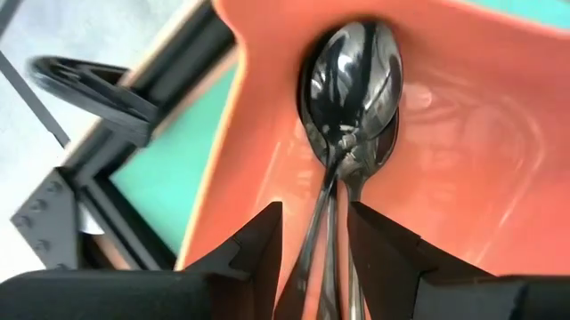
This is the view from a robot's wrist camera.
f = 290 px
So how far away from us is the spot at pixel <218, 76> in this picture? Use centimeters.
16.6
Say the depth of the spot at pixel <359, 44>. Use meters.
0.109
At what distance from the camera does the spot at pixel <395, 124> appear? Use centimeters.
12.4
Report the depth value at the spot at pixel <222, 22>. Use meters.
0.147
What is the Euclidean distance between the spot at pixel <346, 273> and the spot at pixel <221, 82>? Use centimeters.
12.6
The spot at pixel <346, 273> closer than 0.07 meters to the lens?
no
